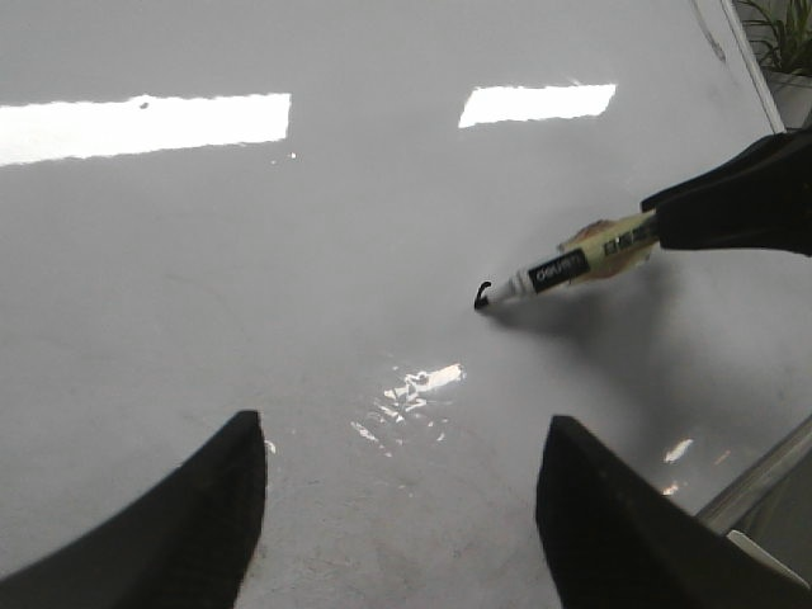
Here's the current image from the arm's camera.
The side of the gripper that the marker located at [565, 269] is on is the right.
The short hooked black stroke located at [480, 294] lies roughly 21 cm from the fingertips.
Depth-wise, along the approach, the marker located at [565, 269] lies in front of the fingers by 19 cm.
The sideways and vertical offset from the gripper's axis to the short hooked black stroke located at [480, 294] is 4 cm right and 5 cm down.
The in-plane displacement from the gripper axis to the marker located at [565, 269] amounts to 8 cm right and 3 cm down.
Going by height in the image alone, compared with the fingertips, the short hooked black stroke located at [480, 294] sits higher.
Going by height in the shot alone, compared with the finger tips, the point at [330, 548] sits lower.
